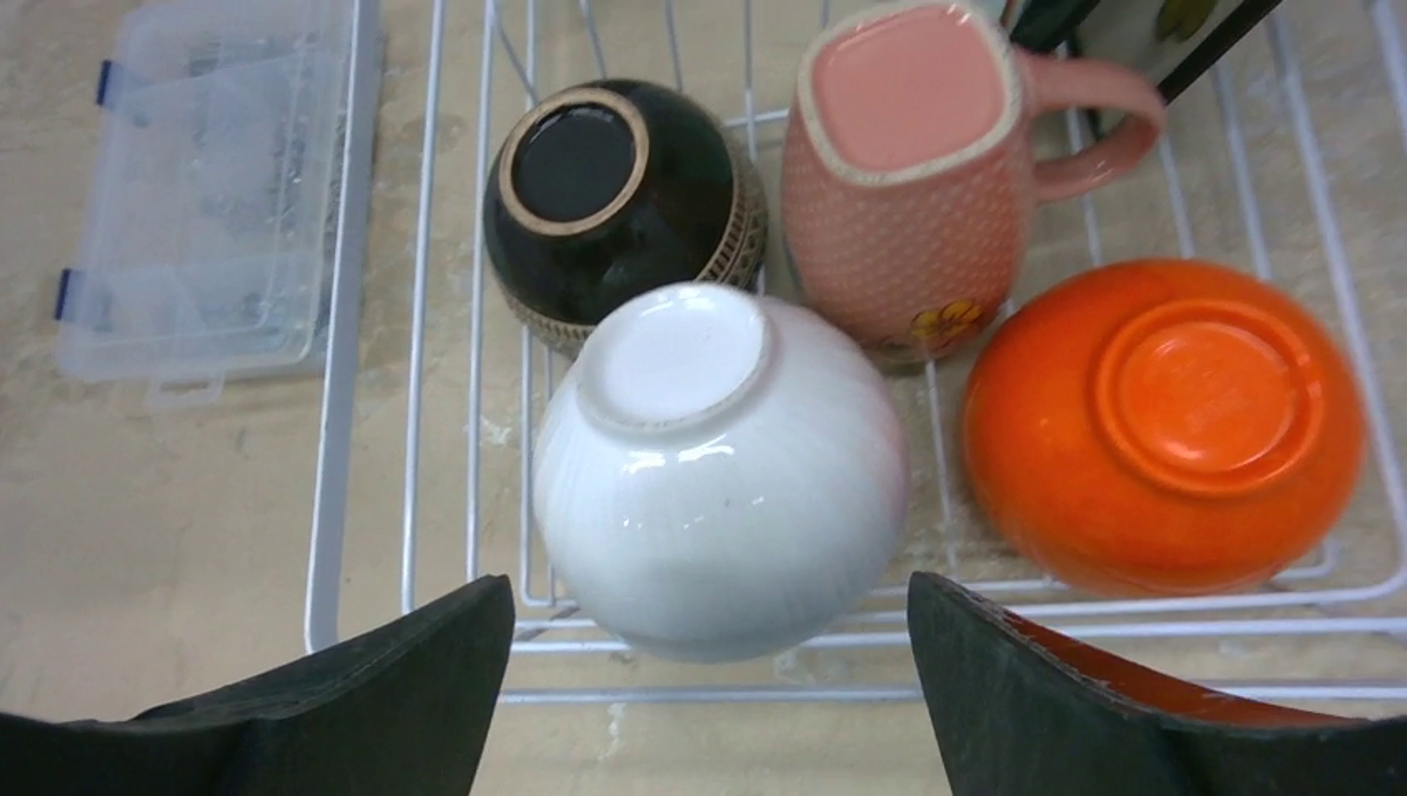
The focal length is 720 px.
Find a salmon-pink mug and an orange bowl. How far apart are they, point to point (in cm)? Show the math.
Salmon-pink mug: at (916, 181), depth ≈ 16.8 cm
Orange bowl: at (1165, 415), depth ≈ 18.4 cm
Offset in the image plane ≈ 8.8 cm
Depth offset = 18.4 - 16.8 = 1.6 cm
Distance = sqrt(offset in the image plane^2 + depth offset^2) = sqrt(8.8^2 + 1.6^2) = 8.9 cm
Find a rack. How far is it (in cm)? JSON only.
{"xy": [1243, 183], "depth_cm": 26.6}
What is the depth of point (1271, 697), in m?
0.234
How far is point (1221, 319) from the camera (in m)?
0.187
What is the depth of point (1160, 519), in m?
0.186
